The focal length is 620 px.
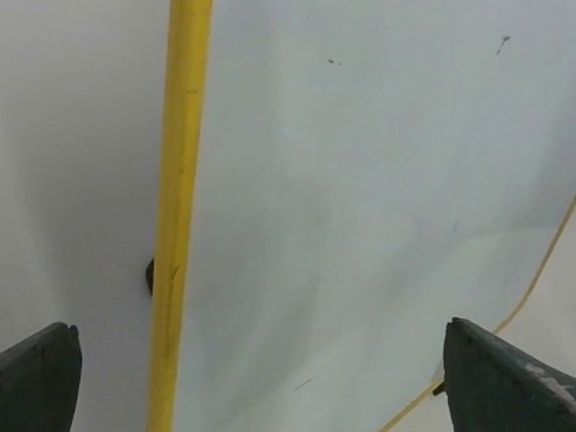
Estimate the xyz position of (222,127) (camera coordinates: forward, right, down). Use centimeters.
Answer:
(12.8, -1.3, -1.8)

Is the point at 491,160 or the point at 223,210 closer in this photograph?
the point at 223,210

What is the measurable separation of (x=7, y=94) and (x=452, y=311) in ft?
0.870

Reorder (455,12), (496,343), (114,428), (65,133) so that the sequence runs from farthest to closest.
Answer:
(65,133), (114,428), (455,12), (496,343)

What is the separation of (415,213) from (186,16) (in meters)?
0.139

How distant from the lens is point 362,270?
0.217m

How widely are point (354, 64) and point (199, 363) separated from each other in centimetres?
8.7

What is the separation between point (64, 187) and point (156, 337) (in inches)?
7.97

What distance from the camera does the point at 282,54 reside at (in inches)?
5.16

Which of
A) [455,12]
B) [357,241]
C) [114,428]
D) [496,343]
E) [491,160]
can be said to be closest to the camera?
[496,343]

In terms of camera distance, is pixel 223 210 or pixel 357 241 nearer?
pixel 223 210

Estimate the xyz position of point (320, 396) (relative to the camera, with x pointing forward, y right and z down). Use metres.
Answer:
(0.248, 0.013, 0.073)

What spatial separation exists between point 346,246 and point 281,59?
81 millimetres

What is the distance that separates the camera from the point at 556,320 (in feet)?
1.773

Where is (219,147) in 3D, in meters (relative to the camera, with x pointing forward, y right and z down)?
(0.130, -0.014, -0.014)

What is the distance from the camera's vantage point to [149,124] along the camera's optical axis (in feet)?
1.235

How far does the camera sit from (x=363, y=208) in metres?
0.193

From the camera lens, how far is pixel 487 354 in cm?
11.8

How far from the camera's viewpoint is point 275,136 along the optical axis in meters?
0.143

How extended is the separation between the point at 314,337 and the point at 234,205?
88mm

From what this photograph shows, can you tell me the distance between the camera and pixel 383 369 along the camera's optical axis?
29.2 centimetres

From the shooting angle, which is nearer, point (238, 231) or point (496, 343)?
point (496, 343)

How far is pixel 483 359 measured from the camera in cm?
12.0
